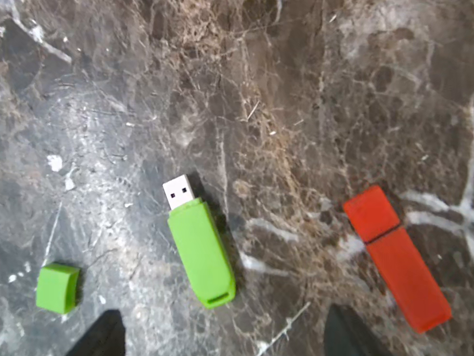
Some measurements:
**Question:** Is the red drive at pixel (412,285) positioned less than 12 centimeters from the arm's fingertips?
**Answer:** yes

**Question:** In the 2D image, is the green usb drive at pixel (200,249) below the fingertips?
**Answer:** no

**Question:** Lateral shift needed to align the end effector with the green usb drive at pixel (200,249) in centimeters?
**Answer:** left 1.3 centimeters

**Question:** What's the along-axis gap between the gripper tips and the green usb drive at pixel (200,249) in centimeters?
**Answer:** 4.6 centimeters

